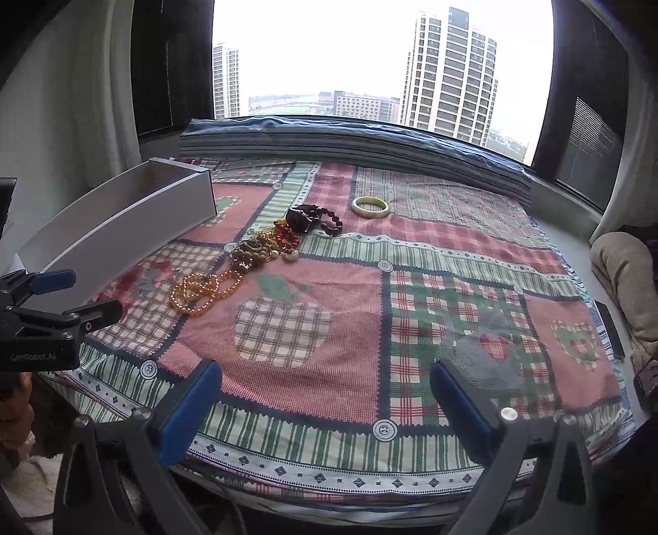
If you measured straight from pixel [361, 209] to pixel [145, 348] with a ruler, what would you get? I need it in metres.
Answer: About 0.432 metres.
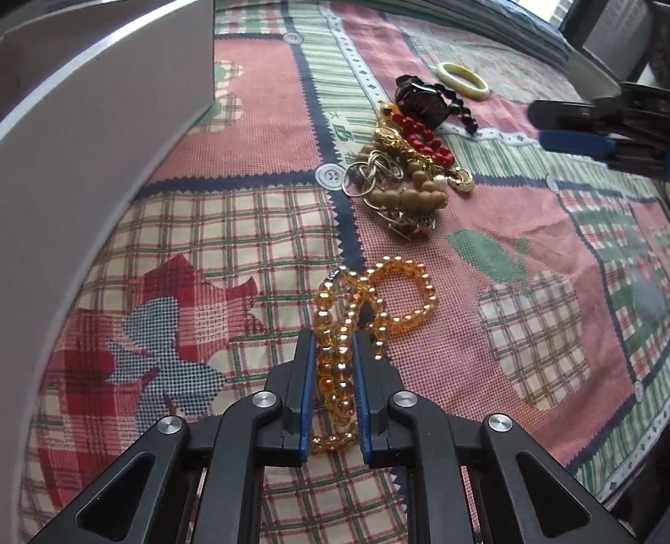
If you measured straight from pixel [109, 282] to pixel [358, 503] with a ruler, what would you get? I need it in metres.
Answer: About 0.166 metres.
